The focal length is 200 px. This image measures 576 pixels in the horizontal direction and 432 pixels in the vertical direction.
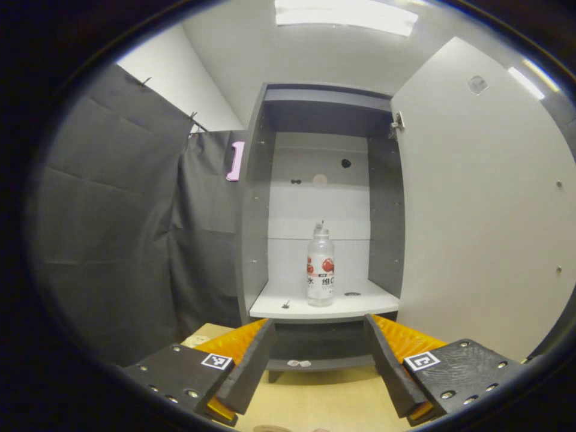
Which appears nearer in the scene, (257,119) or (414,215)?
(414,215)

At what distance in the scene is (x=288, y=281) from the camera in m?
0.661

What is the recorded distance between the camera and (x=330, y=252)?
1.382ft

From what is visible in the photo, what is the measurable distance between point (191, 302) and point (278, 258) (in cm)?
70.5

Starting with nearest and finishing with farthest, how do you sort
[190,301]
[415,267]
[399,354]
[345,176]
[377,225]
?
1. [399,354]
2. [415,267]
3. [377,225]
4. [345,176]
5. [190,301]

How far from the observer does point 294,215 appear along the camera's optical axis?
0.686 metres

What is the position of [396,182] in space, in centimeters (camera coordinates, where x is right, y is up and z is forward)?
(28.8, 10.4, 44.9)

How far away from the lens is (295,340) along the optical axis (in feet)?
1.639

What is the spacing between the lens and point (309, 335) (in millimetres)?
529

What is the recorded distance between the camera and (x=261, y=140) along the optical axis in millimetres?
486

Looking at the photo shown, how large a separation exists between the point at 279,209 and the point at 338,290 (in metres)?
0.374

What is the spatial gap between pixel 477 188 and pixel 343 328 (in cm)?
65.0

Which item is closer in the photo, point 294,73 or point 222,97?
point 294,73

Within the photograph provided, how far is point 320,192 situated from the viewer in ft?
2.273

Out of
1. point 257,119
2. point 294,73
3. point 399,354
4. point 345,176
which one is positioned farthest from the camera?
point 294,73

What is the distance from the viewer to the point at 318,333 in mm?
543

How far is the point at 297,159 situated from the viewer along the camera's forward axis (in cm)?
71.1

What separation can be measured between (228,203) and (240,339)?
1122 mm

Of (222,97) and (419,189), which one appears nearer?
(419,189)

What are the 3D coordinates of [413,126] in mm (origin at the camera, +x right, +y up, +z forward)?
(277, 240, 325)

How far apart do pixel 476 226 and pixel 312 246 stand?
33.9cm

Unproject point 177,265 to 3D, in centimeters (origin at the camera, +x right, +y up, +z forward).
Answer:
(-65.1, -31.4, 94.5)

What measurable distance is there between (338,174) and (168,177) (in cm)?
103.4
